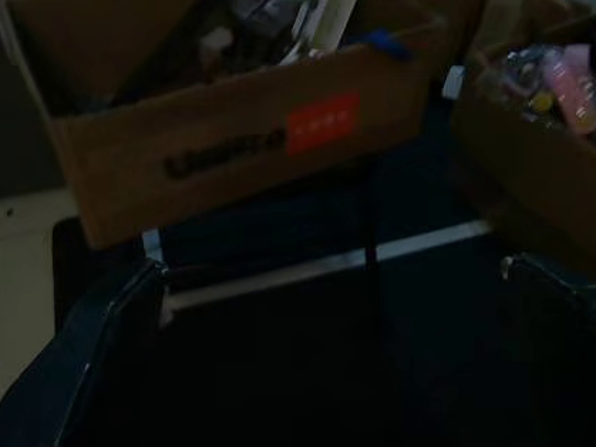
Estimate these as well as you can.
1. Between the spot at pixel <76, 49> and the spot at pixel <123, 201>, how far is it?
A: 285 mm
B: 121 mm
C: 186 mm
D: 438 mm
A
2. Find the distance between the spot at pixel <417, 54> and the camera.
A: 666 mm
B: 3084 mm
C: 1434 mm
A
3. Judge whether the spot at pixel <50, 118> lies more than 270 mm away from the camera.
A: Yes
B: No
A
4. What's the distance from my viewpoint to the spot at pixel <123, 201>?
A: 1712 mm
B: 613 mm
C: 2862 mm
D: 1024 mm
B
5. i need the depth for the spot at pixel <316, 39>
A: 532 mm
B: 786 mm
B
6. For my depth test, please say which of the spot at pixel <336, 285> and the spot at pixel <76, 49> is the farther object.
A: the spot at pixel <336, 285>
B: the spot at pixel <76, 49>
A
7. Give me the depth of the spot at pixel <491, 16>.
A: 4193 mm
B: 1296 mm
C: 7541 mm
D: 2331 mm
B
8. The spot at pixel <491, 16> to the spot at pixel <50, 118>, how far?
A: 1084 mm
B: 338 mm
C: 605 mm
A
